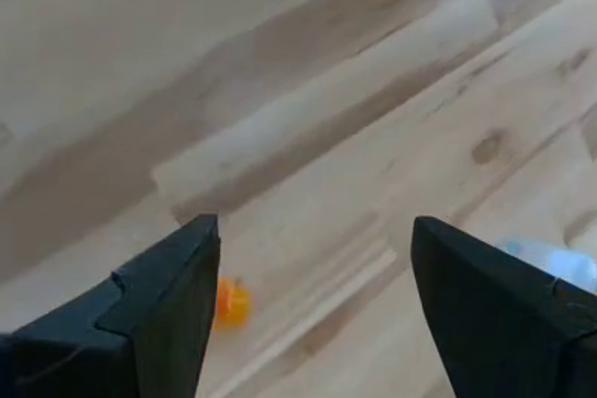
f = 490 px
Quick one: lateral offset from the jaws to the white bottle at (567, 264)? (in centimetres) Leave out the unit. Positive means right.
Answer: 18
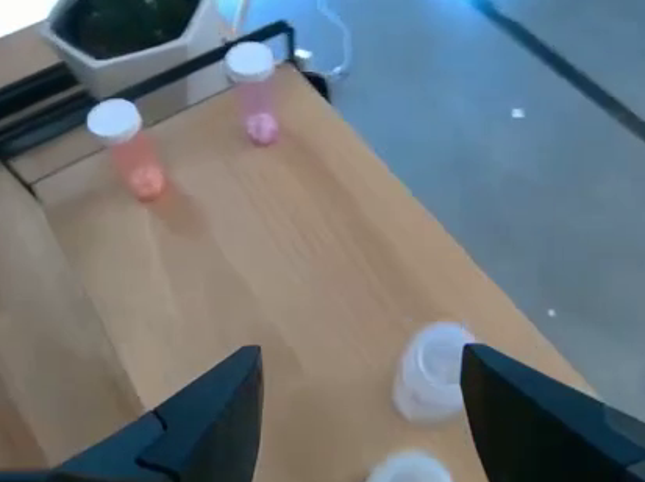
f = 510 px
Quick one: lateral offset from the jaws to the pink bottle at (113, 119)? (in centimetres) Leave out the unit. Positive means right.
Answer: -12
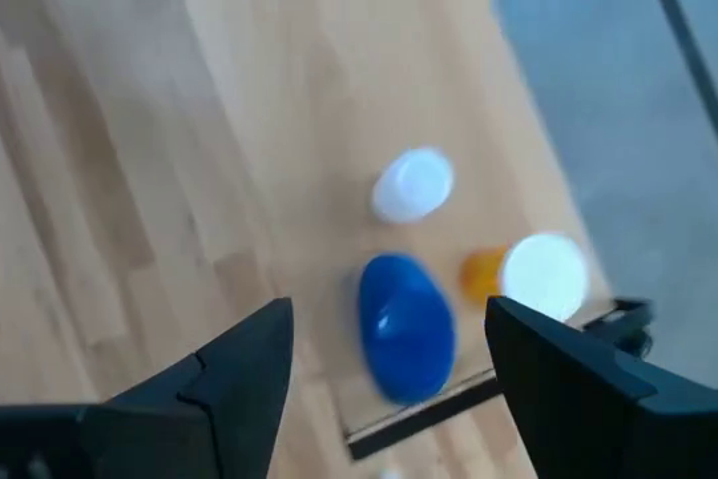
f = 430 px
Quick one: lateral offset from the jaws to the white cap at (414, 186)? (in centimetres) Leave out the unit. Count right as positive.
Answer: 2
